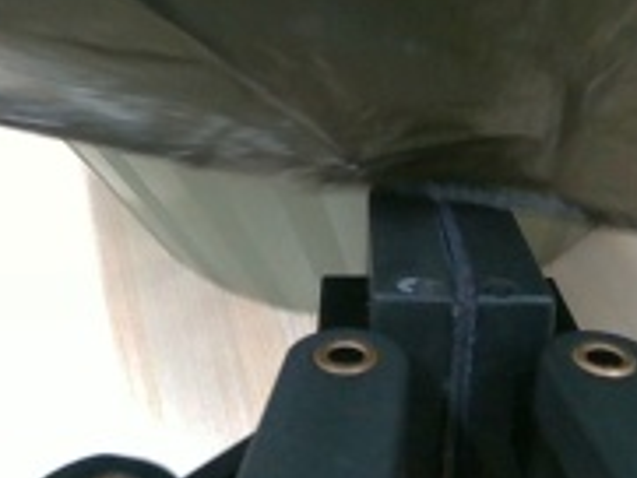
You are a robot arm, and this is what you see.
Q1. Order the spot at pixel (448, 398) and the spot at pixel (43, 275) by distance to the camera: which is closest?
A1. The spot at pixel (448, 398)

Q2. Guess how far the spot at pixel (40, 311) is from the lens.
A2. Approx. 20.6cm

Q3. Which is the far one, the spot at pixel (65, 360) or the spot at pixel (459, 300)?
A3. The spot at pixel (65, 360)

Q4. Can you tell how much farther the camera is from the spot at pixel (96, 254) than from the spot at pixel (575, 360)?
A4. Approx. 14.3cm

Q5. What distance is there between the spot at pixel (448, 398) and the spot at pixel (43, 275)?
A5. Approx. 15.9cm

